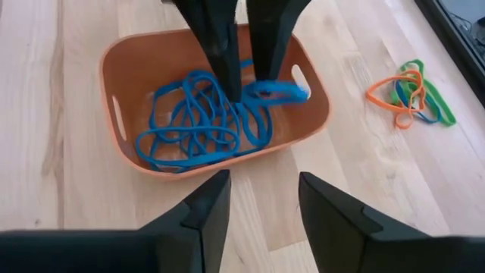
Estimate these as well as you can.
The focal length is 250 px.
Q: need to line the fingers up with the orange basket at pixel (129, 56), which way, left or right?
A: left
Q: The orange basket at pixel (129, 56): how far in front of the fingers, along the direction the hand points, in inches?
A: 3.5 in
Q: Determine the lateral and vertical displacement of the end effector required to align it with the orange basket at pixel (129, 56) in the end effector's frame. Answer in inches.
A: left 3.7 in, up 1.9 in
